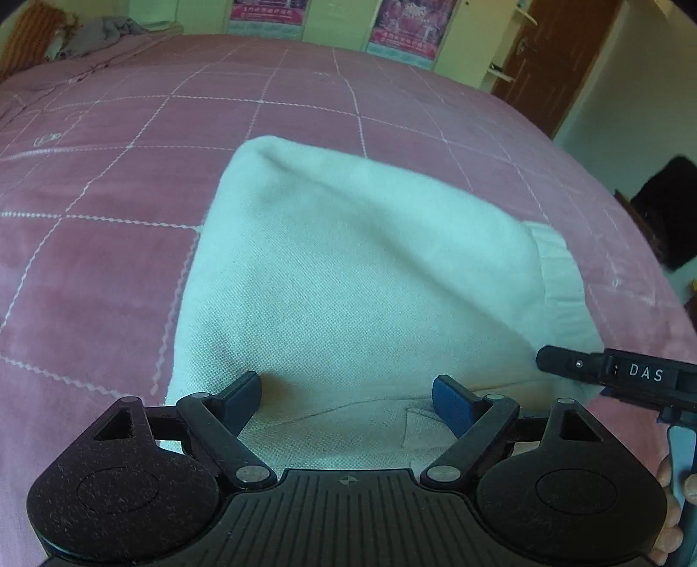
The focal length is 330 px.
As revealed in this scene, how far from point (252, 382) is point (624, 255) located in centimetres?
66.3

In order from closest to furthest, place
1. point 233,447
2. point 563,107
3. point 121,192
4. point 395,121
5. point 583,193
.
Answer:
point 233,447, point 121,192, point 395,121, point 583,193, point 563,107

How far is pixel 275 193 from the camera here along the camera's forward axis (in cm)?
20.3

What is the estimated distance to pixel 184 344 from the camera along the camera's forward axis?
145mm

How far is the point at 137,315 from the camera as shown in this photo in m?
0.180

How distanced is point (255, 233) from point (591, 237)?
55.6 centimetres

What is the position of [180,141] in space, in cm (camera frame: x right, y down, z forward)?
(-19.8, -18.9, 31.6)

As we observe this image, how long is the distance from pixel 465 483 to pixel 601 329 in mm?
357

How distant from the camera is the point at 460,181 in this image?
16.30 inches

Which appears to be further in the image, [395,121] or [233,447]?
[395,121]

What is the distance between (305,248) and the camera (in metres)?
0.178

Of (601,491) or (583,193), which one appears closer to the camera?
(601,491)

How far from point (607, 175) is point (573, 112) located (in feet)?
2.184

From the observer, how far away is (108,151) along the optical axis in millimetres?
280

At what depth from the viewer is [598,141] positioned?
1.875 metres

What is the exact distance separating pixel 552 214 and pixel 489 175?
0.400ft

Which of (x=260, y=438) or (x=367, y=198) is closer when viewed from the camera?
(x=260, y=438)

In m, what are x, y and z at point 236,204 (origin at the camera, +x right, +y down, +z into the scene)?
(-0.074, -0.064, 0.201)

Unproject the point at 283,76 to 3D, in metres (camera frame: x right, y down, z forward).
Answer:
(-0.127, -0.434, 0.517)

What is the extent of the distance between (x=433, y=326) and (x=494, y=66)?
2.441 m

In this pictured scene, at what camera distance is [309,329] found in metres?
0.155

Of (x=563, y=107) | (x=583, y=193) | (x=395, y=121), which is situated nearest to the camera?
(x=395, y=121)

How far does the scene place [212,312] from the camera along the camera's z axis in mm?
152
